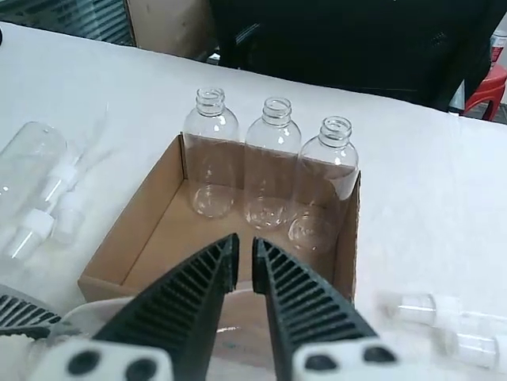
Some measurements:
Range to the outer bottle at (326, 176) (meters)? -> Around 0.240 m
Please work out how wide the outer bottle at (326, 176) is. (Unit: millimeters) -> Around 40 mm
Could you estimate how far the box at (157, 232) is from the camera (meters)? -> Around 0.299 m
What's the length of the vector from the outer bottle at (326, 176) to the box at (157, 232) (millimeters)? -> Around 150 mm
